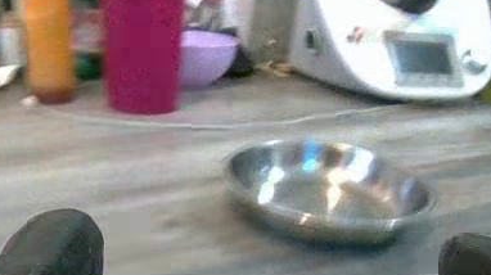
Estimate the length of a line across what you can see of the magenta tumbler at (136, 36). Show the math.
Physical size ≈ 7.9 cm
Opposite edges: (105, 33), (178, 40)
Size in the image = √((178 - 105)² + (40 - 33)²) = 73 px
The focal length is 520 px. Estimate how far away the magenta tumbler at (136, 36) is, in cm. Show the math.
Distance = focal length × physical size / size in the image = 520 × 7.9 / 73 = 56.3 cm
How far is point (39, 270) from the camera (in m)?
0.073
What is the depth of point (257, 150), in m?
0.413
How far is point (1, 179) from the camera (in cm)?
40.6
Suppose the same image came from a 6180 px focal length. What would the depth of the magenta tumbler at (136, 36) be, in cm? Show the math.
Distance = focal length × physical size / size in the image = 6180 × 7.9 / 73 = 668.8 cm
